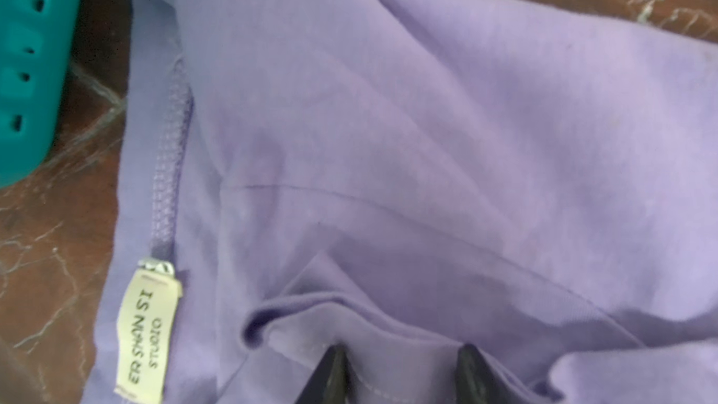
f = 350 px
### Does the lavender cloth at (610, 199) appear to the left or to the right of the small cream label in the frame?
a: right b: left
a

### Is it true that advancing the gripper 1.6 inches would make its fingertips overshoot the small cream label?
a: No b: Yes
b

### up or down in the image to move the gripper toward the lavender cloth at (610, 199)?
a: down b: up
b

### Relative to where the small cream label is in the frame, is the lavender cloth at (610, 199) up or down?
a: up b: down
a

